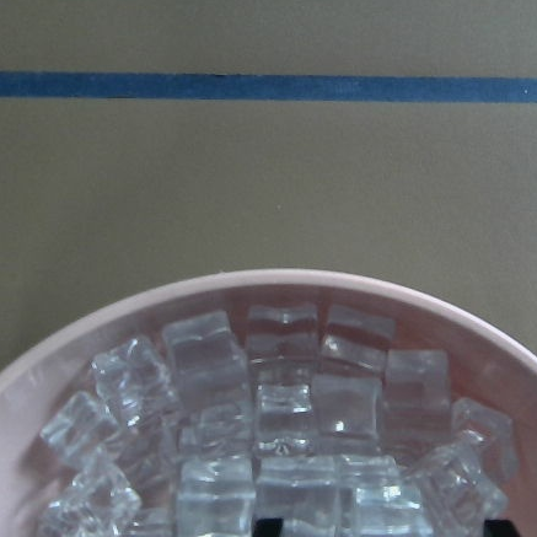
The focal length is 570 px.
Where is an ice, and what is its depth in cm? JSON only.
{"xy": [216, 493], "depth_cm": 17.7}
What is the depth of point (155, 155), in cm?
22.8
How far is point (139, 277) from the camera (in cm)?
23.1
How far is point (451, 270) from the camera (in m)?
0.24
